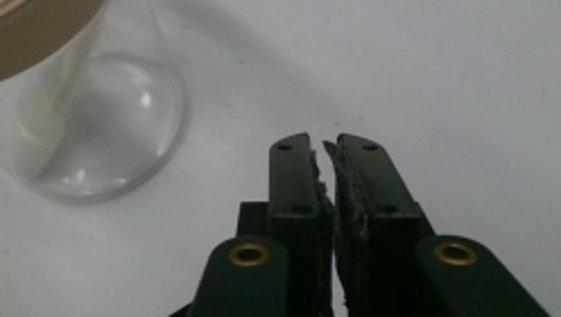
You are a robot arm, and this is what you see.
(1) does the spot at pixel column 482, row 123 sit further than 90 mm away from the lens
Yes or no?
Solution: yes
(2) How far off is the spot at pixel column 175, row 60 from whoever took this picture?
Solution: About 222 mm.
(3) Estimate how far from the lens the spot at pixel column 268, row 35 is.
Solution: I'd estimate 223 mm.
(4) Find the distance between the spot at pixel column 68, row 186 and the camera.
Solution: The camera is 196 mm from the spot at pixel column 68, row 186.
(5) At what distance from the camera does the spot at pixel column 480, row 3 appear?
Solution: Somewhere near 217 mm.
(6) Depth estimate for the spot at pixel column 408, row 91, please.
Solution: Looks like 200 mm.
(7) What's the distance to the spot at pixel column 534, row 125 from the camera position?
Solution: 187 mm or so.
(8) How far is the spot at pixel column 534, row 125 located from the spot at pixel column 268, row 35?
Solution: Roughly 117 mm.
